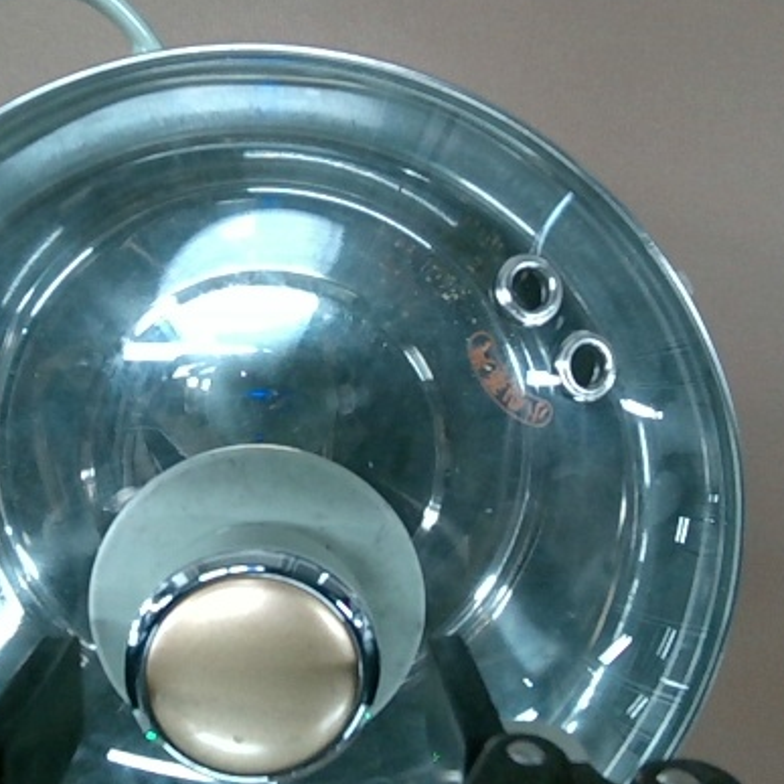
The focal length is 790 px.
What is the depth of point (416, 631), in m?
0.167
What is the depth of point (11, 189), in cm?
19.2
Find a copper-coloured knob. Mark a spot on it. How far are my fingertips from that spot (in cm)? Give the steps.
Where the fingertips would meet: pixel (252, 668), depth ≈ 16.4 cm
Copper-coloured knob: pixel (252, 667), depth ≈ 14.0 cm
Forward = object depth - fingertip depth = 14.0 - 16.4 = -2.4 cm
Right of the fingertips ≈ 0.1 cm
Down from the fingertips ≈ -0.9 cm
Distance = √(forward² + right² + down²) = √((-2.4)² + 0.1² + (-0.9)²) = 2.6 cm
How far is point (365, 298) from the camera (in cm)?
24.1
